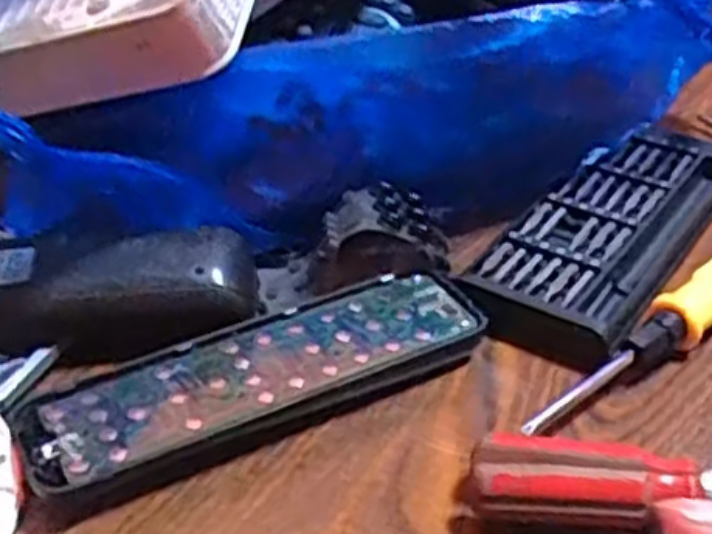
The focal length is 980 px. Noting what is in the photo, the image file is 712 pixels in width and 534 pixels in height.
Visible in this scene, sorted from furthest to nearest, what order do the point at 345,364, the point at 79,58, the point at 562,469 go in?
1. the point at 79,58
2. the point at 345,364
3. the point at 562,469

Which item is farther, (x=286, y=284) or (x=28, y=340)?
(x=286, y=284)

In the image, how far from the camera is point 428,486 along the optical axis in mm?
300

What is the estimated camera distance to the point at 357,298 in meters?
0.352

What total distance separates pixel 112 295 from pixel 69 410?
46mm

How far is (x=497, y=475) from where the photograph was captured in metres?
0.276

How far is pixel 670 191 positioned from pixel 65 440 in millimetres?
258

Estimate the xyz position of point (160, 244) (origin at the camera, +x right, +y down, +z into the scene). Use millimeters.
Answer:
(-68, -8, 345)

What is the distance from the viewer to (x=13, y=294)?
33.5 cm

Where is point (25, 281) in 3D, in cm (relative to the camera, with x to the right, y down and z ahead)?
(-11.3, 0.5, 33.7)

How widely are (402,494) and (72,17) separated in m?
0.206

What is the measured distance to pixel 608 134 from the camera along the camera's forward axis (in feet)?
1.352

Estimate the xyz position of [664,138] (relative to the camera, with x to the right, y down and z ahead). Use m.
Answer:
(0.139, -0.057, 0.439)

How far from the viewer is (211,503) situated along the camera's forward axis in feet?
0.968

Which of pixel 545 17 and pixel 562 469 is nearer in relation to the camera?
pixel 562 469

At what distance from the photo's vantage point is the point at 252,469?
306 mm

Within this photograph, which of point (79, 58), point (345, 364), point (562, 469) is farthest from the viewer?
point (79, 58)

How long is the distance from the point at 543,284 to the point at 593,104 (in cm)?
8.9

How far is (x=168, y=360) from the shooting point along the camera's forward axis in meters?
0.325

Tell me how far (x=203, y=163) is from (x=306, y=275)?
0.201 feet

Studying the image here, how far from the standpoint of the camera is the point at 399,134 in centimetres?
39.5

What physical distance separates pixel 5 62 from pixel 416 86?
15.4cm
